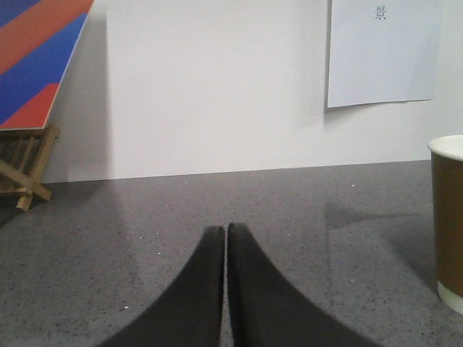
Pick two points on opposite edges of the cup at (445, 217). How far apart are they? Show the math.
Physical size ≈ 14.0 cm
Endpoints: (445, 136), (445, 303)
Size in pixels = 303 − 136 = 167 px
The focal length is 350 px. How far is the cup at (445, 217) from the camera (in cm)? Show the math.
Depth = focal length × physical size ÷ size in pixels = 350 × 14.0 ÷ 167 = 29.3 cm
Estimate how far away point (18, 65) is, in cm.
51.0
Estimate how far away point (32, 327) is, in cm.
30.5
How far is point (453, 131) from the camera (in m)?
0.686
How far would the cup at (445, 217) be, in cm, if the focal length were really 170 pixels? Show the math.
Depth = focal length × physical size ÷ size in pixels = 170 × 14.0 ÷ 167 = 14.3 cm
